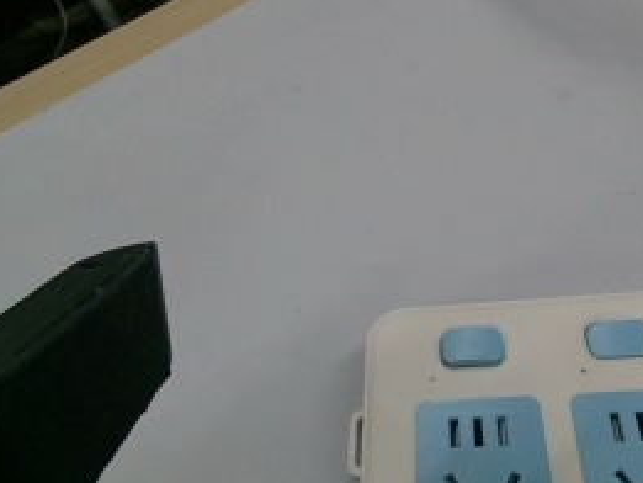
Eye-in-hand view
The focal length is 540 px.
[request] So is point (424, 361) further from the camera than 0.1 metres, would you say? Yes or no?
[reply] Yes
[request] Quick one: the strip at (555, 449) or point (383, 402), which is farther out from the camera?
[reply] point (383, 402)
